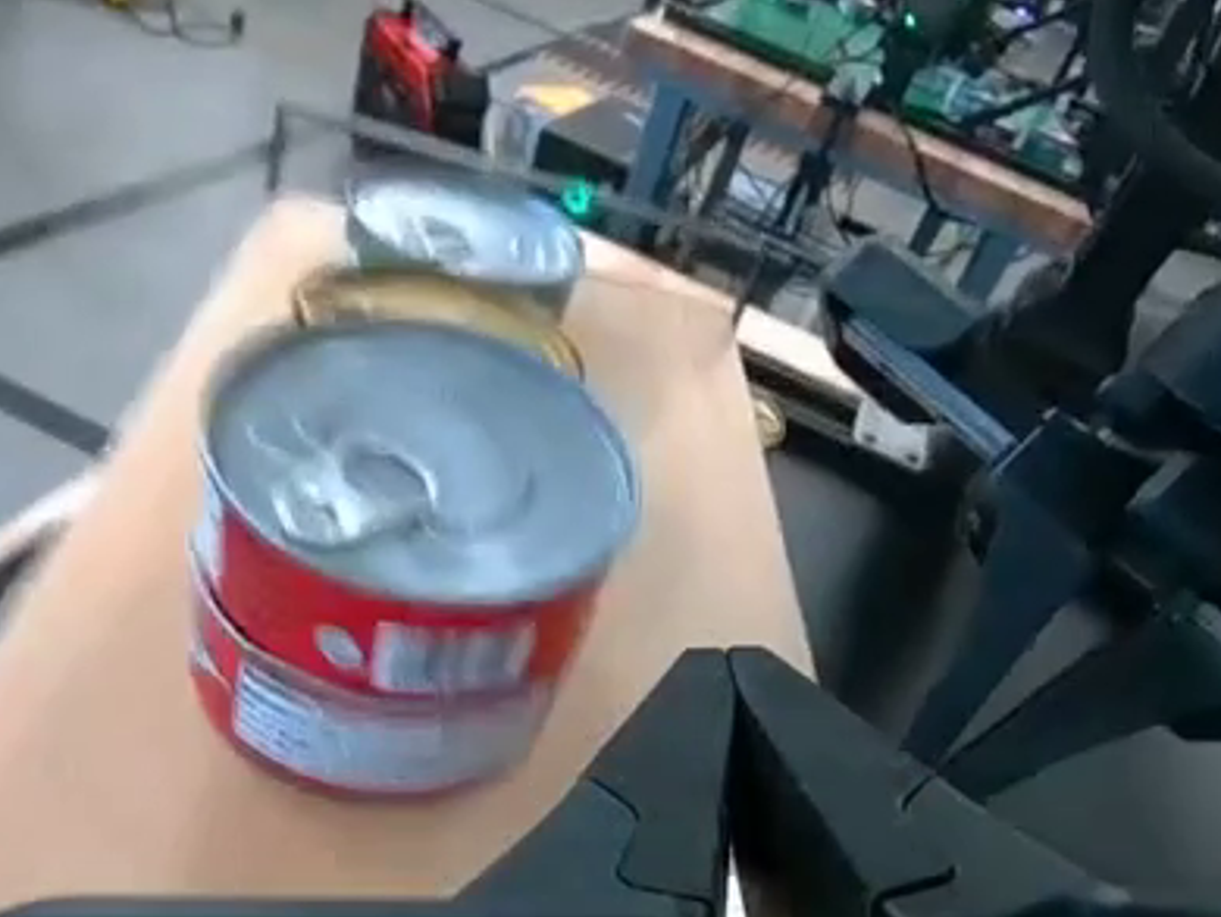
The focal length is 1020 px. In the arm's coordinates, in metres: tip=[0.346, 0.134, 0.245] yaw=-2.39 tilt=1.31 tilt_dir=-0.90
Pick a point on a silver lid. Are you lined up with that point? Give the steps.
Silver lid: pixel (417, 561)
Going straight down, the gripper lands: below the picture
Gap right in the picture ≈ -0.040 m
Gap up in the picture ≈ 0.065 m
Picture right, in the arm's axes = (cos(yaw), sin(yaw)) = (cos(-2.39), sin(-2.39)) = (-0.731, -0.683)
Picture up, in the arm's axes = (-sin(yaw), cos(yaw)) = (0.683, -0.731)
Move = gap right × picture right + gap up × picture up = -0.040 × (-0.731, -0.683) + 0.065 × (0.683, -0.731) = (0.074, -0.020) m
Goal = tip + move = (0.346, 0.134) + (0.074, -0.020) = (0.420, 0.114) m
Distance to move = √(0.074² + (-0.020)²) = 0.077 m
Lined up (within 0.02 m)? 0.077 ≥ 0.02, so no
